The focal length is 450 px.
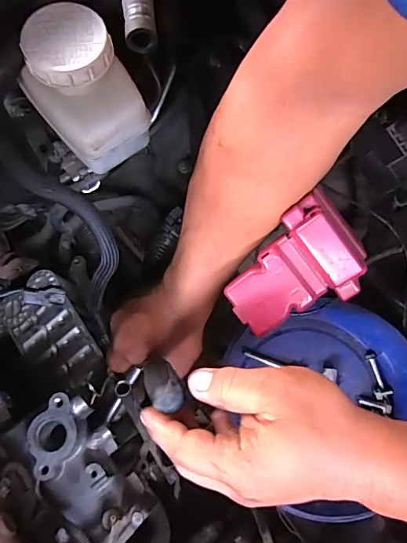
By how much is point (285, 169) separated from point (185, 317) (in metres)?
0.17

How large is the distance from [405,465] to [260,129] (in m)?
0.21

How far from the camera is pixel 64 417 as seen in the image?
1.324 ft

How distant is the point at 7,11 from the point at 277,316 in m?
0.31

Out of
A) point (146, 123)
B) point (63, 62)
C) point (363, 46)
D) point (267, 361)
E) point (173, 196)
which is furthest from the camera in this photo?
point (173, 196)

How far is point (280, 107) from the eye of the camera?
27.0 cm

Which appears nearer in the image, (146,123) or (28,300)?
(146,123)

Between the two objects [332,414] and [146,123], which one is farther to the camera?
[146,123]

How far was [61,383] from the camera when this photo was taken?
50.9 cm

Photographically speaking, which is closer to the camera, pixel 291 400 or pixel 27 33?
pixel 291 400

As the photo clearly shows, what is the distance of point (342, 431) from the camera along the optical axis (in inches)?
9.97

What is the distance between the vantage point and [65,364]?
0.51m

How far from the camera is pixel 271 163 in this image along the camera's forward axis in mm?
299

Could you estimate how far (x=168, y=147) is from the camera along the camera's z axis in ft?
1.89

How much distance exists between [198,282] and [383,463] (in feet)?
0.67

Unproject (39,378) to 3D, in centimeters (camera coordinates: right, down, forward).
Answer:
(-18.9, 12.4, 51.6)

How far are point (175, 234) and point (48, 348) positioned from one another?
0.20 meters

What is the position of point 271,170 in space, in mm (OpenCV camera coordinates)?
(46, -69, 302)

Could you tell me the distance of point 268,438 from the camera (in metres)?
0.25

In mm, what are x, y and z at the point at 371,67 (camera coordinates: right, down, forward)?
(94, -115, 250)

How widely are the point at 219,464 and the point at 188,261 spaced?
0.18 m

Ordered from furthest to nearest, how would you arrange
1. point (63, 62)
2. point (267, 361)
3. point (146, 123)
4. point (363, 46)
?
point (267, 361), point (146, 123), point (63, 62), point (363, 46)

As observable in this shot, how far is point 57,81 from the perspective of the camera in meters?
0.28
